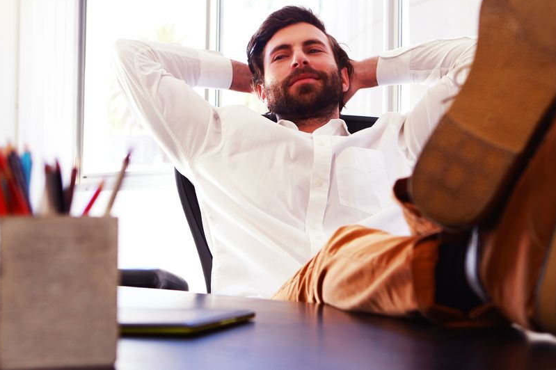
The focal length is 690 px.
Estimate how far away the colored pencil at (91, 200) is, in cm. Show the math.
Opposite edges: (104, 180), (83, 216)
Physical size across the line of sight ≈ 2.6 cm
Apparent size = √((104 − 83)² + (216 − 180)²) = 42 px
Distance = focal length × physical size / apparent size = 690 × 2.6 / 42 = 42.7 cm
